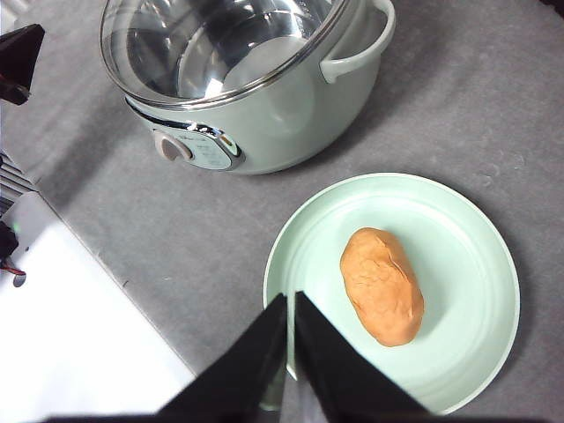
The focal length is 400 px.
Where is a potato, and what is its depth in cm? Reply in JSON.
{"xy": [382, 285], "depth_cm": 29.8}
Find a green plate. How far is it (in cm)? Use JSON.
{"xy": [459, 219], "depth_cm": 33.1}
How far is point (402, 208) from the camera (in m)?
0.36
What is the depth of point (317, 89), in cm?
31.8
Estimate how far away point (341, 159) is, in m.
0.40
